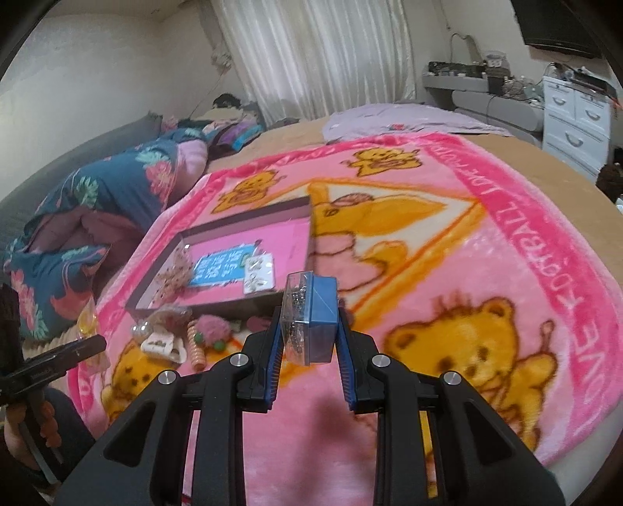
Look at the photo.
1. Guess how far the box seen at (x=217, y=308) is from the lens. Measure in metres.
0.255 m.
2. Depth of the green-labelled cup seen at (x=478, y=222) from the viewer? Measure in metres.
I don't see the green-labelled cup anywhere in the frame.
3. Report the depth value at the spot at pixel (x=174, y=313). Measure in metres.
0.247 m.
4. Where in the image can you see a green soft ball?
I don't see the green soft ball anywhere in the frame.
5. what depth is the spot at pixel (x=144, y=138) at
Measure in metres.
1.483 m.
